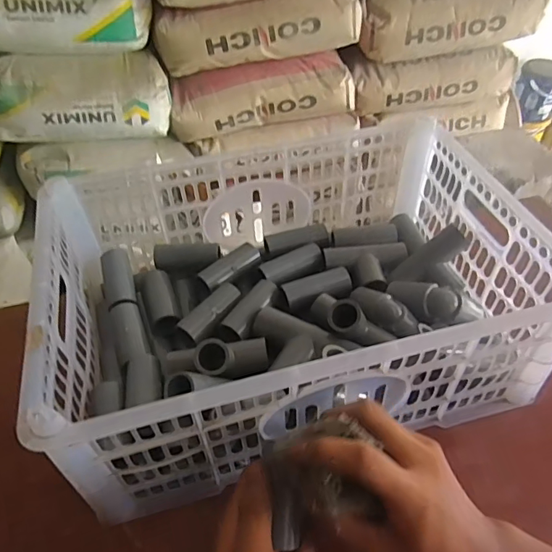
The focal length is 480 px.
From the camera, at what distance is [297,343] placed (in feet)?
1.356

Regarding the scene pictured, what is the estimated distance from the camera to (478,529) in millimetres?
290

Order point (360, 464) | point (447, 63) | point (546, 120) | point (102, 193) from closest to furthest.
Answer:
point (360, 464) → point (102, 193) → point (447, 63) → point (546, 120)

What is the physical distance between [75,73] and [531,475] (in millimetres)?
955

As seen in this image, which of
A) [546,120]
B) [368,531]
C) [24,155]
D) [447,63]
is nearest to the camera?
[368,531]

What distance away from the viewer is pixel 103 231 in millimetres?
868

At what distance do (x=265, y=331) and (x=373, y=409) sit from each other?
0.526 feet

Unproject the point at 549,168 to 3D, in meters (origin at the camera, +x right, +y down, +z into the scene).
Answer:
(0.524, -0.201, 0.922)

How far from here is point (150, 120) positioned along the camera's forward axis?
983mm

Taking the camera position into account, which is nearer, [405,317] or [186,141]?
[405,317]

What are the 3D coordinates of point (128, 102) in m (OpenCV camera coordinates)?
(-0.285, -0.331, 0.948)

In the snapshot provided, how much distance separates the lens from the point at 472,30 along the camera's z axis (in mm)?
1073

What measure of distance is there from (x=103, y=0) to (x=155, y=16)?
10.4cm

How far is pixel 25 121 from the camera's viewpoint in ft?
2.991

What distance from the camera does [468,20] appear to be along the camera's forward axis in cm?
105.6

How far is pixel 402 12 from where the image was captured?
3.422 feet

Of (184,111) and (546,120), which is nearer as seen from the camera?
(184,111)

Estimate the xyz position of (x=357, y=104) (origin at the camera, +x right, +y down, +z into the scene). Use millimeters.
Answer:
(189, -394, 1135)

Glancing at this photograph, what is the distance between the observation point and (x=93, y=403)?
0.389m

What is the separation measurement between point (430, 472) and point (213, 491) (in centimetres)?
18.9

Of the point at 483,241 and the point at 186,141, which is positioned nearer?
the point at 483,241

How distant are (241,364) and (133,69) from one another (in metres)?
0.763

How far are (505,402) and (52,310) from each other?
15.74 inches
